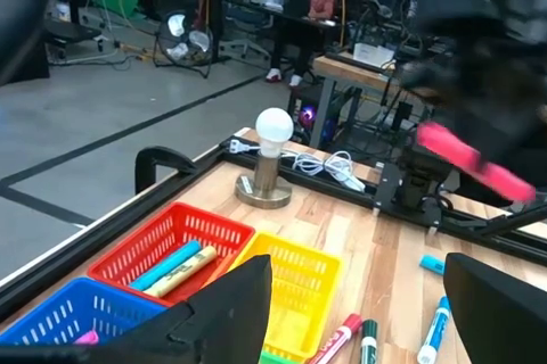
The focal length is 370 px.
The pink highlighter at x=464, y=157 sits 20.2 cm from the gripper's fingertips.
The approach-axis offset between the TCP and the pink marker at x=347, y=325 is 25.4 cm.
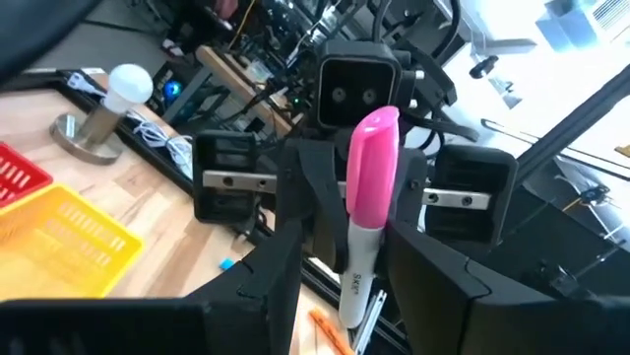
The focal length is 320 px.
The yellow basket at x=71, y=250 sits 37.7 cm from the gripper's fingertips.
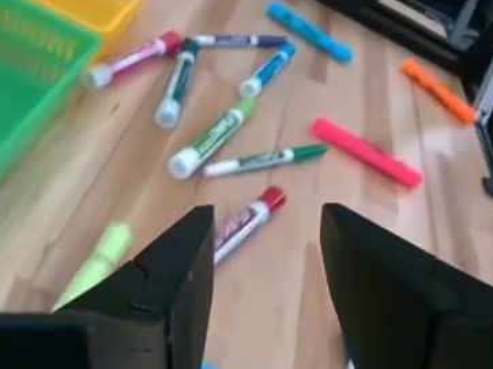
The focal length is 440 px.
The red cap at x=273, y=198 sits 23.0 cm from the gripper's fingertips.
